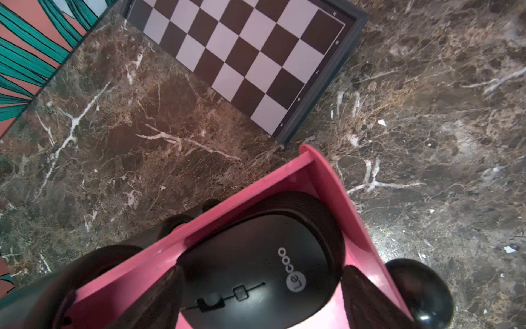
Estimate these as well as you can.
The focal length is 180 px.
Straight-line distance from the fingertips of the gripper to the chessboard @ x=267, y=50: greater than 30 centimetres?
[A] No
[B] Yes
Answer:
A
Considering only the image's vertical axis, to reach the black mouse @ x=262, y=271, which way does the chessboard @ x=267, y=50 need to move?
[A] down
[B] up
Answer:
A
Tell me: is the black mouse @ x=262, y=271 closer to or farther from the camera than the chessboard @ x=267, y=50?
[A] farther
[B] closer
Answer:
B
